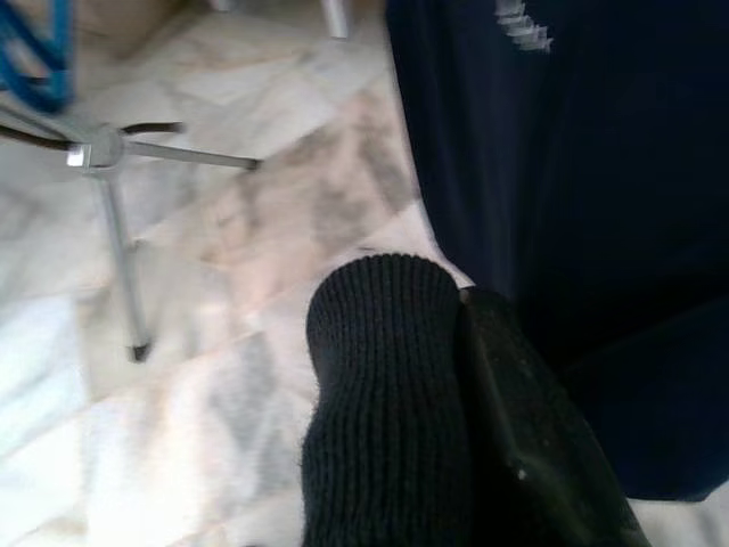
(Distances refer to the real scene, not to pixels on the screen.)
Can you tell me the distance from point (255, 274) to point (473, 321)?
85.5cm

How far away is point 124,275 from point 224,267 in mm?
186

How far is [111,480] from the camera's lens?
77.5 cm

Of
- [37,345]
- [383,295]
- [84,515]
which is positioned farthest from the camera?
[37,345]

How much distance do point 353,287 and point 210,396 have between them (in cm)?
81.2

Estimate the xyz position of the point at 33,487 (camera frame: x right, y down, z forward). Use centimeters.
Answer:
(-57.1, 37.2, 79.5)

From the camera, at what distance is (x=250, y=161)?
99.2 cm

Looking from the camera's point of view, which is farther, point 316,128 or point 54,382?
point 316,128

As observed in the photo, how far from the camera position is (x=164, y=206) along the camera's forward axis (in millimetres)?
1011

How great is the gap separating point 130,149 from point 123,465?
0.526 metres

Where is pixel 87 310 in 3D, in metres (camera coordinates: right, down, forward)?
(-0.561, 0.081, 0.927)

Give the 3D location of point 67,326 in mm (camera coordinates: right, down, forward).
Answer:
(-594, 112, 917)

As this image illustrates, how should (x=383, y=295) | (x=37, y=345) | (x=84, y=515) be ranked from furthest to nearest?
(x=37, y=345)
(x=84, y=515)
(x=383, y=295)

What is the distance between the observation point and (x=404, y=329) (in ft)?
0.209

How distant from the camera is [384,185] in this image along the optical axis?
93.1 cm

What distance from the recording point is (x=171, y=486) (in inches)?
29.61

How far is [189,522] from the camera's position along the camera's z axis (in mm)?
724

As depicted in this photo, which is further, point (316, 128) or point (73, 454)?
point (316, 128)

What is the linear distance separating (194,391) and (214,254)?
27.0 cm

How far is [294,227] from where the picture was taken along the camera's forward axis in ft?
3.033

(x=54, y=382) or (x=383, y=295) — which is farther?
(x=54, y=382)

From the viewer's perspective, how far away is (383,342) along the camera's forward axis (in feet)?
0.203

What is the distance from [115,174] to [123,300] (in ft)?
0.712
